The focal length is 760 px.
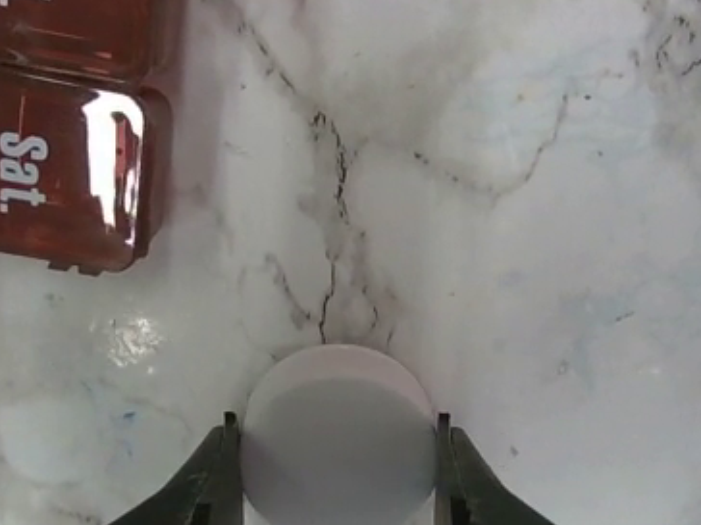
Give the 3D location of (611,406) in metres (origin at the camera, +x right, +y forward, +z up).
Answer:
(0.054, 0.152, -0.030)

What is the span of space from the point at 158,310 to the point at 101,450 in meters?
0.034

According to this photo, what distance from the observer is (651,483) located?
15.8 centimetres

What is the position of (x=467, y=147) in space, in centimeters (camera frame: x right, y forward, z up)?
(2.1, 13.8, 2.0)

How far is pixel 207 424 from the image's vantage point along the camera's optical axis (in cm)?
15.3

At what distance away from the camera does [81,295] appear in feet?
0.477

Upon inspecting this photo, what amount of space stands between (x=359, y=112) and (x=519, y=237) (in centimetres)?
3.7

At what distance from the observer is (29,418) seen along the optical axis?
15.3 centimetres

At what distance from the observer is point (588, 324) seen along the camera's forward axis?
0.483ft

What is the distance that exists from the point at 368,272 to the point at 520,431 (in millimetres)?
47

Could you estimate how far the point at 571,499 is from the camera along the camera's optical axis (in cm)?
15.9

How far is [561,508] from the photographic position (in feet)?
0.524

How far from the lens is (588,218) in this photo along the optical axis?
0.463 ft

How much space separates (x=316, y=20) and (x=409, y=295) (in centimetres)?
5.2

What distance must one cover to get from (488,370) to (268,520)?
5.3cm

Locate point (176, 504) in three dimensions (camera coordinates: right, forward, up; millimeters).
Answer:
(-24, 100, -33)

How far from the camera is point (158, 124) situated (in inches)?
4.70

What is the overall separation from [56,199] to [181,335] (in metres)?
0.041
